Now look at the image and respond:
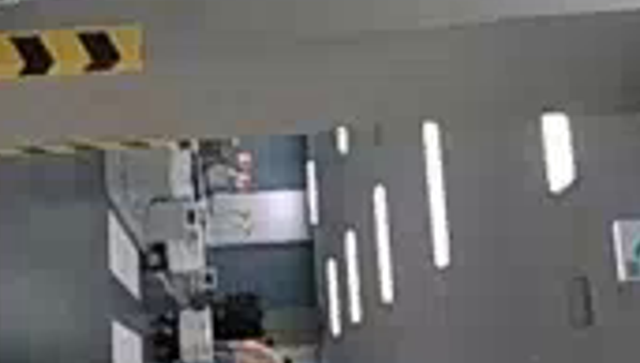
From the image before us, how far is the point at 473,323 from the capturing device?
599.8cm

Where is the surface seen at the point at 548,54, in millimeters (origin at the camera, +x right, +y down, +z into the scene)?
(636, -355, 2560)

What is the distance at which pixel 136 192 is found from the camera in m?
7.480

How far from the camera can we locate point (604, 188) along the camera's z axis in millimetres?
3956

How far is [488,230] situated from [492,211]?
0.182 m

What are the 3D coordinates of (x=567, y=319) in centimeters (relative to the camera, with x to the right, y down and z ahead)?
(122.8, 71.7, 436.8)

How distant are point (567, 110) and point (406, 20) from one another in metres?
0.979

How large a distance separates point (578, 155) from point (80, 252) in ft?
10.258

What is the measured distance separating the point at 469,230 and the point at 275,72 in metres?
3.811

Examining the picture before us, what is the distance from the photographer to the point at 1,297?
11.601 ft

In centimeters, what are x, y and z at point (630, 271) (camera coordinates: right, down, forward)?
(109.1, 33.5, 314.8)

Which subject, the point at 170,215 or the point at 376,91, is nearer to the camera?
the point at 376,91

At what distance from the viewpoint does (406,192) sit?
7961 mm

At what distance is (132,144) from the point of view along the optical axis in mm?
2927

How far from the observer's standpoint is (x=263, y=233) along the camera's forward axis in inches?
505.98

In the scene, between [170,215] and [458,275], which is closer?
[458,275]

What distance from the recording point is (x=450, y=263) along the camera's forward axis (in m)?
6.552

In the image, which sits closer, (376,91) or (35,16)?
(35,16)

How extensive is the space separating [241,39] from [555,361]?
9.835 ft

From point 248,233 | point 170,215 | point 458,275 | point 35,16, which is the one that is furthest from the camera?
point 248,233

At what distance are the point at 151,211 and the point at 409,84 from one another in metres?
6.277

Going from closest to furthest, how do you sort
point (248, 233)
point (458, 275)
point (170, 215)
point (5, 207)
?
point (5, 207) < point (458, 275) < point (170, 215) < point (248, 233)

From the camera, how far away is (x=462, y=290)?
626.6 centimetres
